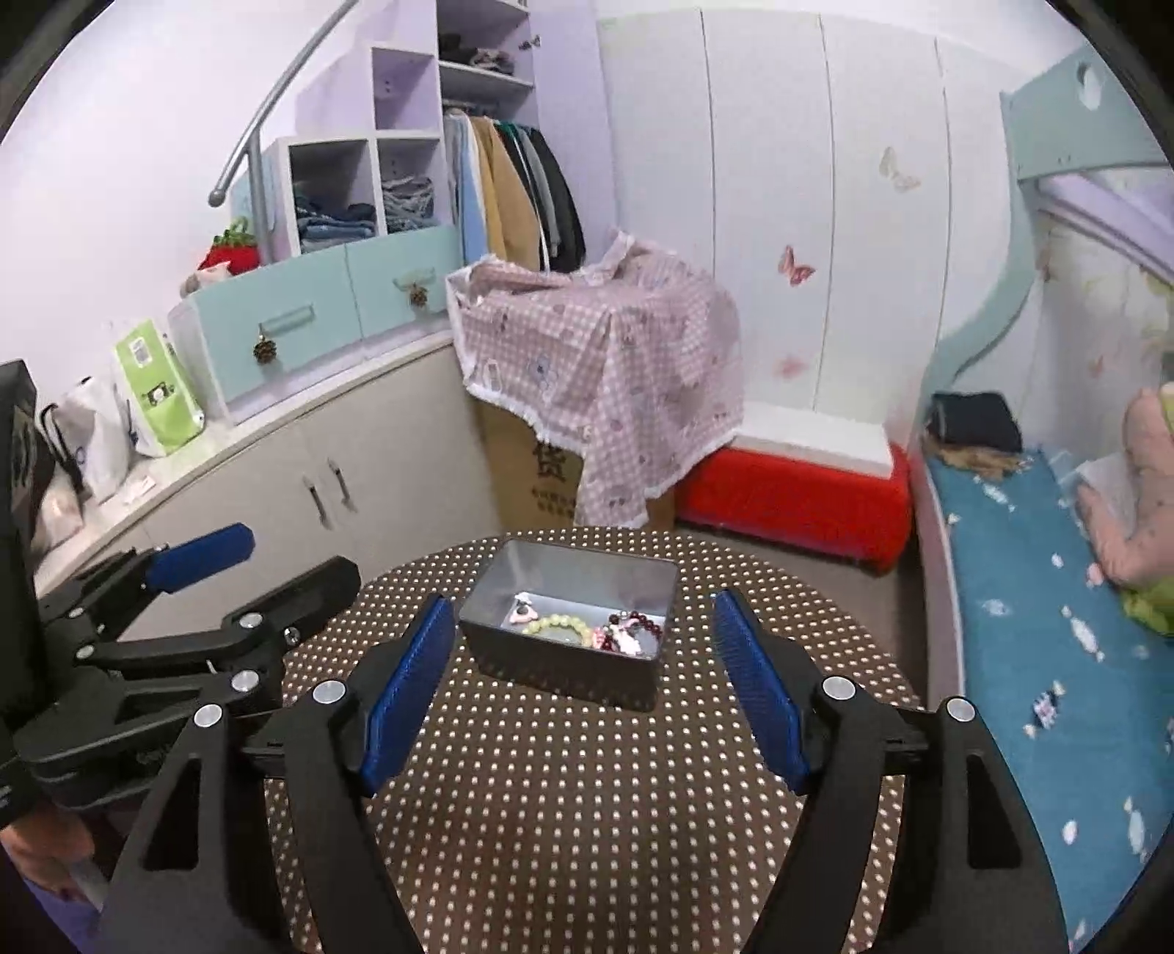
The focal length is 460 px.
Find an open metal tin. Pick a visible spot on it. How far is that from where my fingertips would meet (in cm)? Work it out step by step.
Where the fingertips would meet: pixel (582, 614), depth ≈ 12.9 cm
Open metal tin: pixel (565, 674), depth ≈ 29.7 cm
Ahead = object depth − fingertip depth = 29.7 − 12.9 = 16.8 cm
Right of the fingertips ≈ -1.0 cm
Down from the fingertips ≈ 9.2 cm
Distance = √(ahead² + right² + down²) = √(16.8² + (-1.0)² + 9.2²) = 19.2 cm
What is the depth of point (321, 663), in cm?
34.2
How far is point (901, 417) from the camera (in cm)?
127.9
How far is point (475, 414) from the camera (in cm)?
122.0
